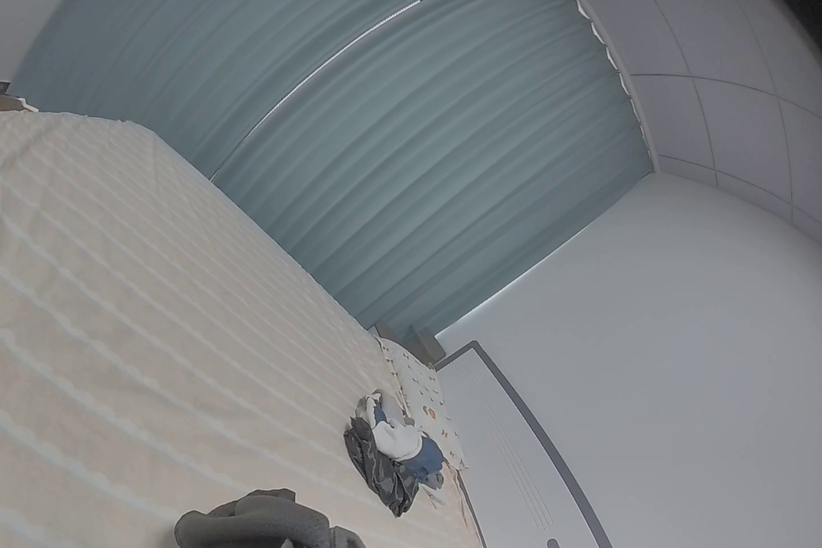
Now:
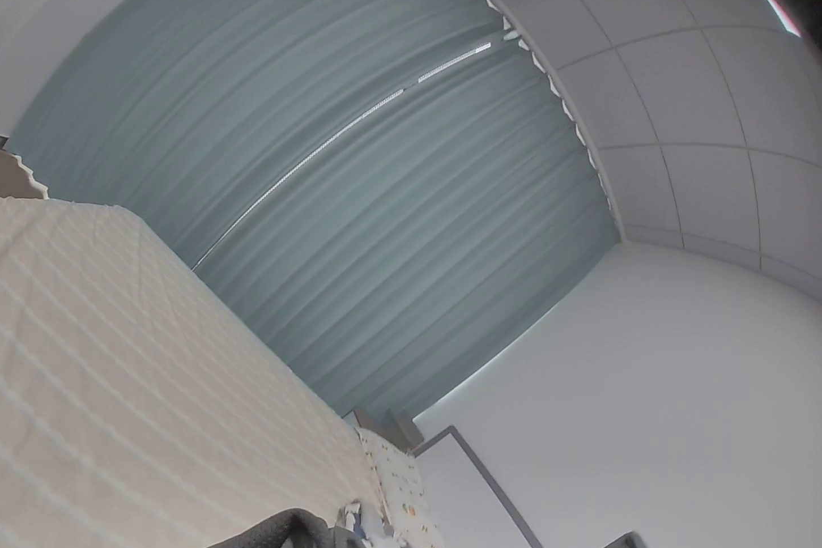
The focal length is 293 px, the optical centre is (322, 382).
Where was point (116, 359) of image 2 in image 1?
[138, 234]
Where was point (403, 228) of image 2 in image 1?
[425, 135]
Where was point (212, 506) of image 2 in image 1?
[232, 365]
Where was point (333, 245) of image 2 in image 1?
[353, 151]
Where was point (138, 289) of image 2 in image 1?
[156, 186]
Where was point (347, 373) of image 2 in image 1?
[368, 285]
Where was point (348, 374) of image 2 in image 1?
[369, 286]
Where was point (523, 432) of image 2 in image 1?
[546, 348]
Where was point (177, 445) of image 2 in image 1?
[198, 309]
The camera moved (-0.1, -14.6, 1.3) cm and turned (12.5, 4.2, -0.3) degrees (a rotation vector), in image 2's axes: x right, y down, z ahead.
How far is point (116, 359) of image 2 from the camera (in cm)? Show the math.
In image 1: (138, 234)
Lens distortion: too large to triangulate
Depth ≈ 51.5 cm
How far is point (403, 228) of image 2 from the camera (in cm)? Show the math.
In image 1: (425, 135)
Lens distortion: too large to triangulate
Depth ≈ 147.7 cm
